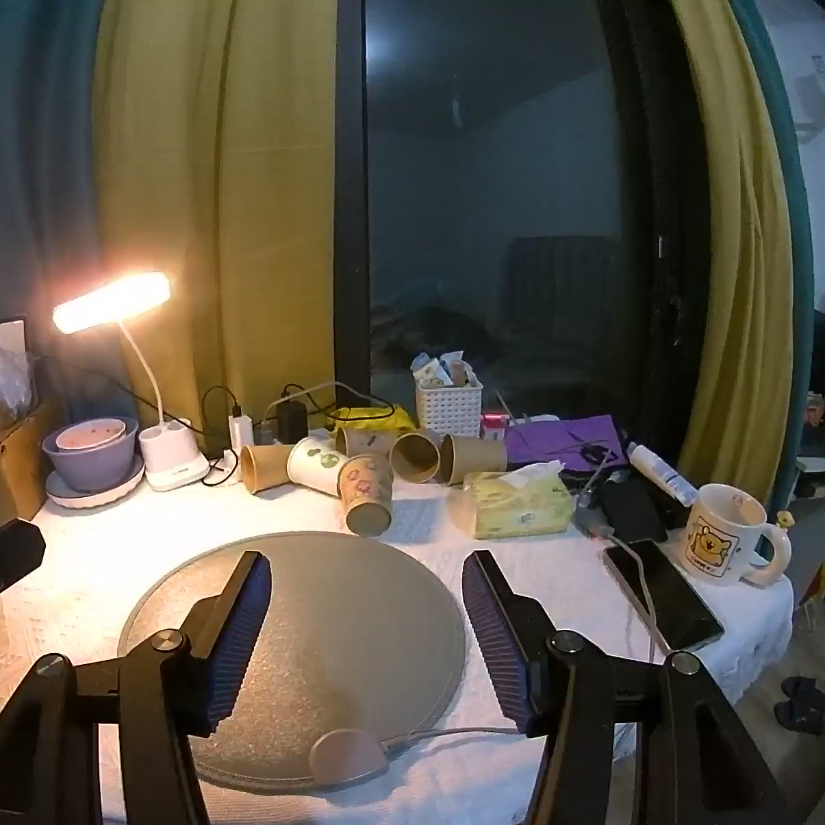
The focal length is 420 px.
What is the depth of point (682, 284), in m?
0.80
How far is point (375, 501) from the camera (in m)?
0.47
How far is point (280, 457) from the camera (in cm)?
57.9
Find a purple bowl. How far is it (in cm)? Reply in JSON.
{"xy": [96, 467], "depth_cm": 52.0}
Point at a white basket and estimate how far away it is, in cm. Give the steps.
Location: (446, 409)
Opposite edges: (417, 408), (480, 408)
Size in the image = 480 - 417 = 63 px
Physical size ≈ 10.2 cm
Distance = focal length × physical size / size in the image = 420 × 10.2 / 63 = 68.0 cm
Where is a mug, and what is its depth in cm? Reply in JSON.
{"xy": [712, 545], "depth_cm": 32.4}
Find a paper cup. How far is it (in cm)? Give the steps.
Location: (365, 480)
Opposite edges: (365, 454), (365, 536)
Size in the image = 536 - 454 = 82 px
Physical size ≈ 10.1 cm
Distance = focal length × physical size / size in the image = 420 × 10.1 / 82 = 51.7 cm
